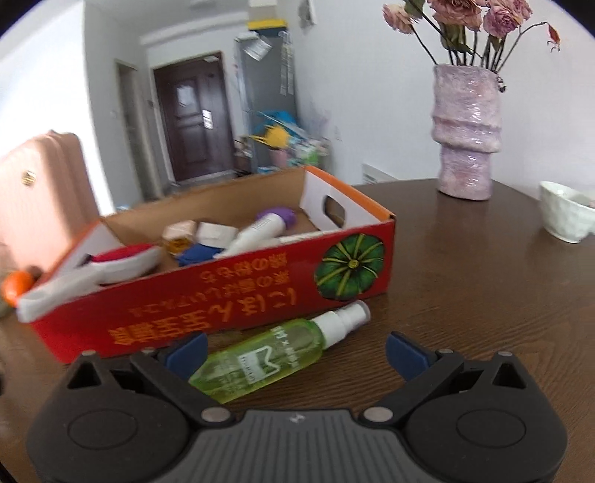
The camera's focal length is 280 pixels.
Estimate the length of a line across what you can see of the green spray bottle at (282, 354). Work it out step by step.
Actual span ~ 3.1 cm
Edges: (271, 328), (291, 374)
Span in pixels = sqrt((291 - 271)**2 + (374 - 328)**2) = 50 px
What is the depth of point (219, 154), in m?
4.153
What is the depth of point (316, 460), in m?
0.042
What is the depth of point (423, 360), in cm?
9.3
